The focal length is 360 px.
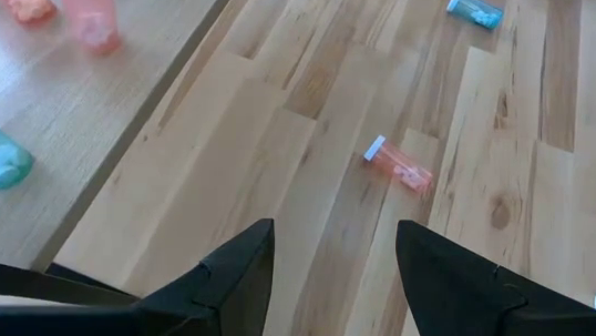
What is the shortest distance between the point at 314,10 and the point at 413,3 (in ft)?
0.419

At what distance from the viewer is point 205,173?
1.081 feet

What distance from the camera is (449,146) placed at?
1.175 feet

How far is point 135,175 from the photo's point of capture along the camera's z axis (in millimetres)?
324

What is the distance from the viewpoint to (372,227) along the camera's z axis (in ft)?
1.038

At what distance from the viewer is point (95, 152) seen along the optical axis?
0.579 feet

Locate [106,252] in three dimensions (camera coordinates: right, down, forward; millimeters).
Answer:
(-155, 68, 293)

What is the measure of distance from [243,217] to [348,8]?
0.286 m

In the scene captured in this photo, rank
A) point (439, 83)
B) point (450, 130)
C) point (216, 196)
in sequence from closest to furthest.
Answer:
point (216, 196), point (450, 130), point (439, 83)

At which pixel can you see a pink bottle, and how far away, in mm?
(398,165), 335 mm

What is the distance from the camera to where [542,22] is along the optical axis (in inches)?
17.58

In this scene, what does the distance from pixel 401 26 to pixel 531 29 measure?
170 millimetres

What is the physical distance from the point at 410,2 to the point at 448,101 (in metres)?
0.149

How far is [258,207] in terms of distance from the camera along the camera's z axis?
12.52 inches

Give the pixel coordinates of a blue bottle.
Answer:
(472,7)

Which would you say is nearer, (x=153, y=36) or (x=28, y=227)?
(x=28, y=227)

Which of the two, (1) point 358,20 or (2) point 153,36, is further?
(1) point 358,20

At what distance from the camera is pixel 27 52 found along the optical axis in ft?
0.653

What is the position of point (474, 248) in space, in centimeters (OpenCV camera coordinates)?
(15.8, 7.2, 31.3)
